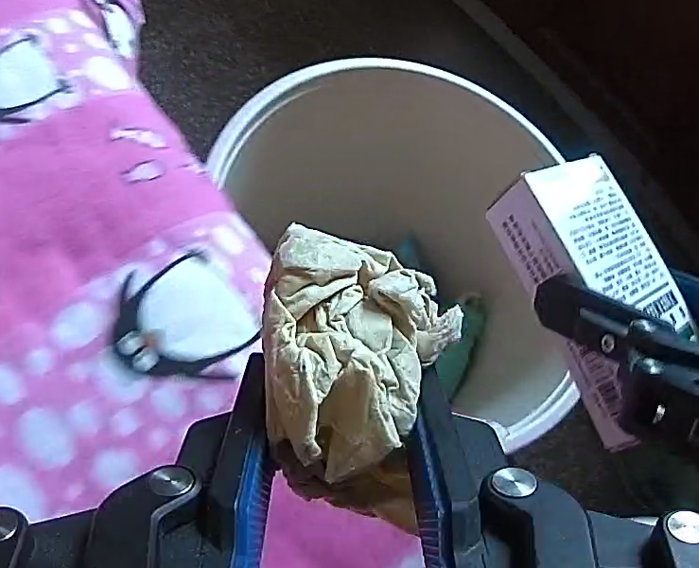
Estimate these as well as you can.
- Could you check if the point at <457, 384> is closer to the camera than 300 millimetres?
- No
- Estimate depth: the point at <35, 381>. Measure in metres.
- 0.177 metres
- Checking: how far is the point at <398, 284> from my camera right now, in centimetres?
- 11.3 centimetres
